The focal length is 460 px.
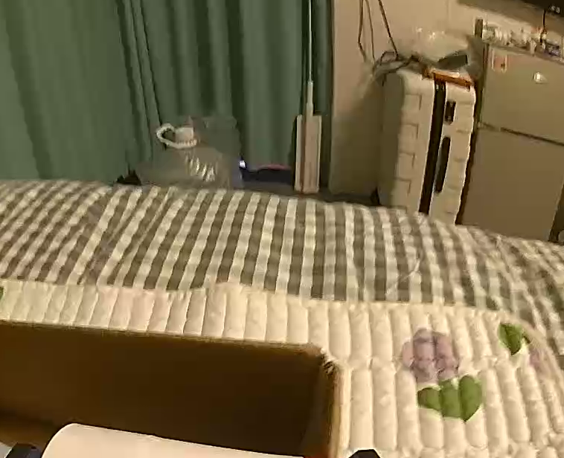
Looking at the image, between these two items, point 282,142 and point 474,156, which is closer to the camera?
point 474,156

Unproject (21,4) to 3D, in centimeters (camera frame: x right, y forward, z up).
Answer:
(-77.5, 119.3, 78.2)

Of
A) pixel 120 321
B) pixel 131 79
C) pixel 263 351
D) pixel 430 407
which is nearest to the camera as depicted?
pixel 263 351

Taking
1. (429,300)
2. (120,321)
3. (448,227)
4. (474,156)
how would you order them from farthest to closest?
(474,156), (448,227), (429,300), (120,321)

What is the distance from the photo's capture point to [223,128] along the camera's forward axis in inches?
75.75

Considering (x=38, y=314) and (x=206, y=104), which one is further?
(x=206, y=104)

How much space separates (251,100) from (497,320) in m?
1.85

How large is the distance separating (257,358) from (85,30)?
1.83 metres

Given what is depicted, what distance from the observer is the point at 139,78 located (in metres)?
1.99

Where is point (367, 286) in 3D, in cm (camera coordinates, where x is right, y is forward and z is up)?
(6.7, 35.2, -4.3)

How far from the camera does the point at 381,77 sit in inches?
72.76

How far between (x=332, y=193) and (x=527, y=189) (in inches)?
35.61

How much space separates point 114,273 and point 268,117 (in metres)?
1.81

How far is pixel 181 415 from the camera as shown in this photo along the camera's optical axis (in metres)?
0.21

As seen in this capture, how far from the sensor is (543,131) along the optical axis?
1463 millimetres

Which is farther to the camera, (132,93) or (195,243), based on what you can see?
(132,93)

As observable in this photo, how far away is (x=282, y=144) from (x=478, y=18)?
3.557 feet

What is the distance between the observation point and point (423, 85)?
4.754ft

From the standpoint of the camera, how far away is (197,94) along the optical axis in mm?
2066

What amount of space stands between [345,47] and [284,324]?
1773 mm

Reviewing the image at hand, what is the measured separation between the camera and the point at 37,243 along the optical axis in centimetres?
38.7

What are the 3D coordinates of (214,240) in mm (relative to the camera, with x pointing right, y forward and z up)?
(-58, 393, -10)

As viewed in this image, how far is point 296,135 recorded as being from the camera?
208.7cm
